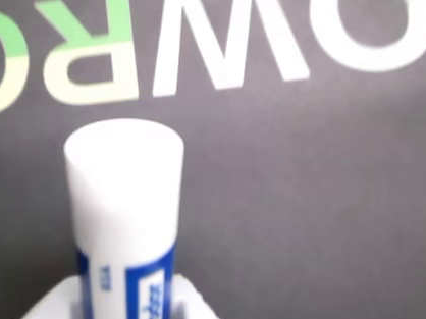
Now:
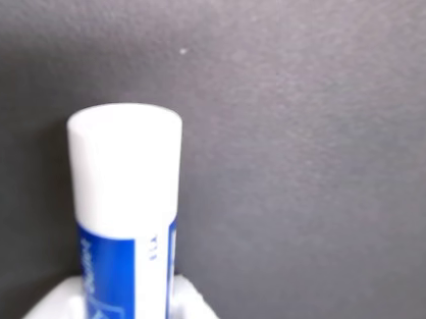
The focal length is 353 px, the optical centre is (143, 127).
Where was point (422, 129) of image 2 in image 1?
out of view
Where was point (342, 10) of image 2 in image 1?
[263, 244]
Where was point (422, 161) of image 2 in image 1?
out of view
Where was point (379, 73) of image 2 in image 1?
[290, 282]
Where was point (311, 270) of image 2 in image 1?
out of view
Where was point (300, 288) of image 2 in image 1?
out of view
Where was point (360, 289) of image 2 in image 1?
out of view
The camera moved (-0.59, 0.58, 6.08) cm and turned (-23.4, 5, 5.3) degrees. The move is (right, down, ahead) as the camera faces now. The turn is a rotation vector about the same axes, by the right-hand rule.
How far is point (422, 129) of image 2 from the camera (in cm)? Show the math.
Same point in image 1: out of view, so can't triangulate
Depth by eye ≈ 7.0 cm
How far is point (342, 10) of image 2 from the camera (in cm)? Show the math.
Same point in image 1: (263, 244)
Lens distortion: small
Without the rotation = (263, 244) rotated by (23.4, -5, -5.3) degrees = (228, 85)
Disparity in x = 228 - 342 = -114 px
Pixels from centre = 228 - 143 = 85 px
Depth = (focal length · move right - pixels from centre · move ahead) / disparity = (353 · (-0.59) - 85 · 6.08) / (-114) = (-208.27 - 516.8) / (-114) = -725.07 / (-114) = 6.4 cm
